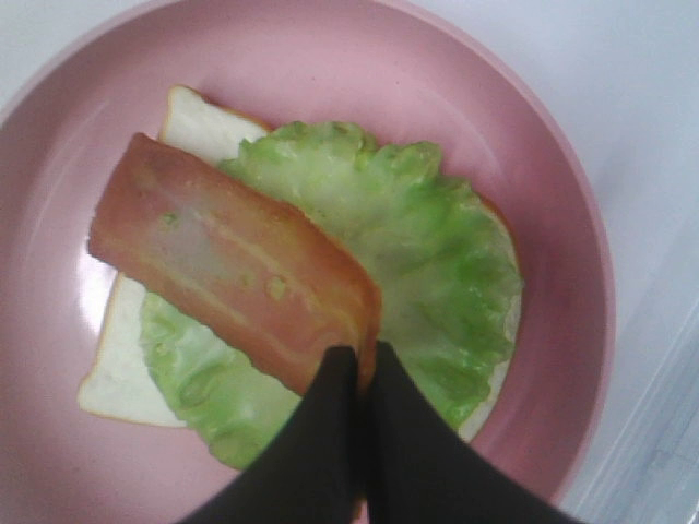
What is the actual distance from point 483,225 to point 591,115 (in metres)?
0.068

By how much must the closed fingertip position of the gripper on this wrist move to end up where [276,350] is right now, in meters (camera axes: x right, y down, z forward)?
(-0.018, -0.004, 0.017)

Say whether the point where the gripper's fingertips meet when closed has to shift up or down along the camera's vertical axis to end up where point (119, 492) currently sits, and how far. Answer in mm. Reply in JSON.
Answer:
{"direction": "down", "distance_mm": 52}

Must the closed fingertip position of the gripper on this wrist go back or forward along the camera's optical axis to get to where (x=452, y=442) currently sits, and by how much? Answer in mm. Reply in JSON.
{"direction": "back", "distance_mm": 41}

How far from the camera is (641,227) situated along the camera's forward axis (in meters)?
0.200

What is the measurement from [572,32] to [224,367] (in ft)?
0.549

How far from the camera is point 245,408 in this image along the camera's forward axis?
164 millimetres

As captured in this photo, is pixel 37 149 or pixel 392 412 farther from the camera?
pixel 37 149

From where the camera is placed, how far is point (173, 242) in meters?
0.146

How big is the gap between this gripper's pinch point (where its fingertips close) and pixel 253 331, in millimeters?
32

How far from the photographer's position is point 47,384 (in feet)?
0.593

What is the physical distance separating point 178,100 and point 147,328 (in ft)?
0.232

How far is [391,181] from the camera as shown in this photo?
0.554 ft

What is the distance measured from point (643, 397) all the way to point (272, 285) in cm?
14.9

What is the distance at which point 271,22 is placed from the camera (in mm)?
178

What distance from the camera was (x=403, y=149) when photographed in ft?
0.562

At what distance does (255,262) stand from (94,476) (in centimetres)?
10.3

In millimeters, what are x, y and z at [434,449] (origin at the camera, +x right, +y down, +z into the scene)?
(12, 29, 77)

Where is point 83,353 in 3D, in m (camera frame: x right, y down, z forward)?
(-0.089, 0.037, 0.183)

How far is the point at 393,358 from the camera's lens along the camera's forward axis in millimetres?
109

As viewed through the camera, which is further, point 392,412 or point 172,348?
point 172,348

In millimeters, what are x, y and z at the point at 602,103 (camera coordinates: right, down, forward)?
(91, -50, 200)

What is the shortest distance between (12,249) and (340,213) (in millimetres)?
106

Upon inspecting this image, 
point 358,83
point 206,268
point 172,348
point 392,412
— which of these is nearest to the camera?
point 392,412

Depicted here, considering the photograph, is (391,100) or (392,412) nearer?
(392,412)

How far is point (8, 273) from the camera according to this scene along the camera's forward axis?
177 mm

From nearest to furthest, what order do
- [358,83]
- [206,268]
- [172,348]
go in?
[206,268], [172,348], [358,83]
